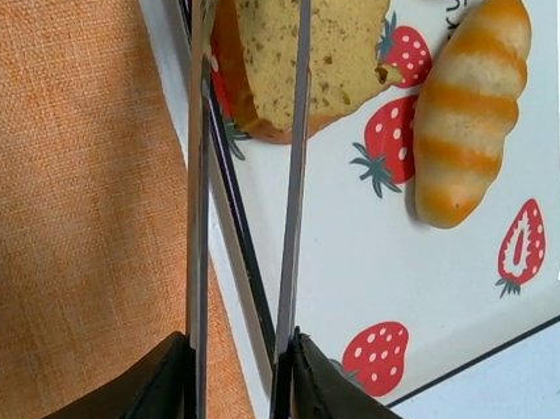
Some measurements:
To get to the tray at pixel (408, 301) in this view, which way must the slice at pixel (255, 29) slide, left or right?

Right

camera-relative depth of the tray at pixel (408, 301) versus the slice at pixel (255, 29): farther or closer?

Farther

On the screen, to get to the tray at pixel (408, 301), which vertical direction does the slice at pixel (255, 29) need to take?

Down

